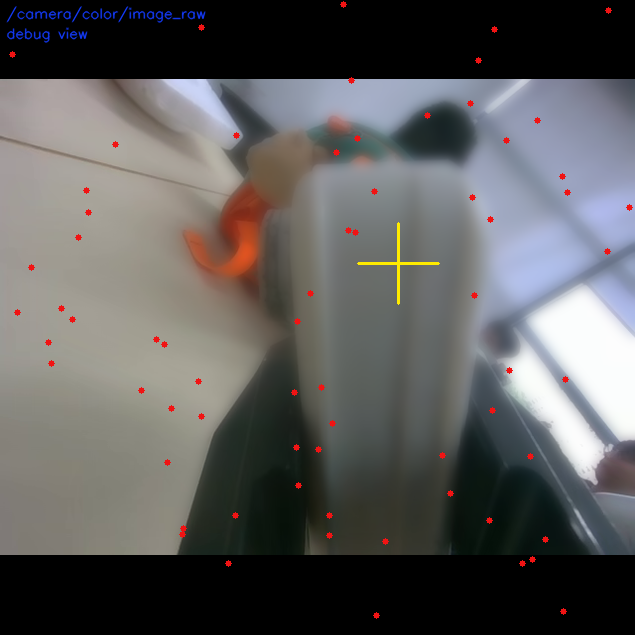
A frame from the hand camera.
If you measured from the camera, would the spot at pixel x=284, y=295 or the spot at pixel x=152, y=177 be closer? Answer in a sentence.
That's the spot at pixel x=284, y=295.
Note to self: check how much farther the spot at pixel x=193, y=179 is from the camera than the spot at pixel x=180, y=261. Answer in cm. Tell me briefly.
Close to 10.0 centimetres.
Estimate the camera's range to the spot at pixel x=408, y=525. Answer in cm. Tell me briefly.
6.1 centimetres from the camera.
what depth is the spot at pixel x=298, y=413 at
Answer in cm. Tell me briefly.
Roughly 6.1 centimetres from the viewpoint.
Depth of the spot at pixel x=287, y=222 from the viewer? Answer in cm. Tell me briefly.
Around 6.4 centimetres.
